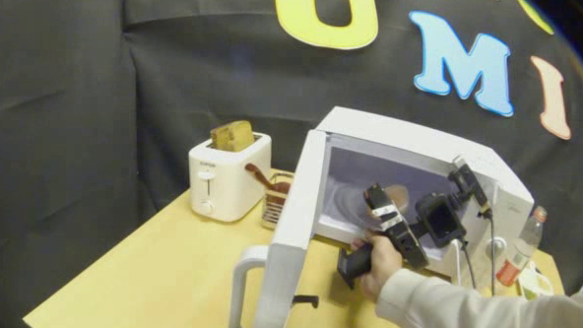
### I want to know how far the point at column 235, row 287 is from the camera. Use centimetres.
28.6 cm

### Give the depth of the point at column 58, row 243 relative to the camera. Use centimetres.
71.3 cm

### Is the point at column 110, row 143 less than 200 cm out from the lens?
Yes

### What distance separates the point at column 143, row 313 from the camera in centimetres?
40.2 cm

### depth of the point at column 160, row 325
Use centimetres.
38.8 cm

